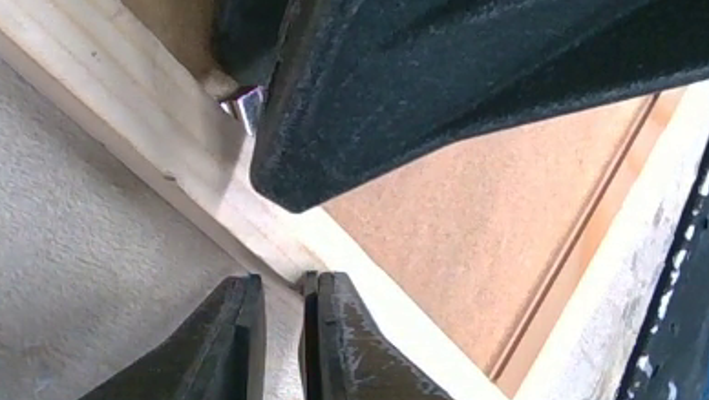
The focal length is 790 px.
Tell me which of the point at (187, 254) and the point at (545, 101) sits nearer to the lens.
the point at (545, 101)
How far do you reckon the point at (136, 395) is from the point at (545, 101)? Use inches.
2.5 in
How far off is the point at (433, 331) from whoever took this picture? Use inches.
7.1 in
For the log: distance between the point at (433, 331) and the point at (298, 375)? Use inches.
1.3 in
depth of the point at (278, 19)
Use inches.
5.0 in
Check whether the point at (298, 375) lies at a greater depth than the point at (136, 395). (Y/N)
Y
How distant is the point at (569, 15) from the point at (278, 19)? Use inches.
1.9 in
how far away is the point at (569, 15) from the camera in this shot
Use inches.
3.9 in
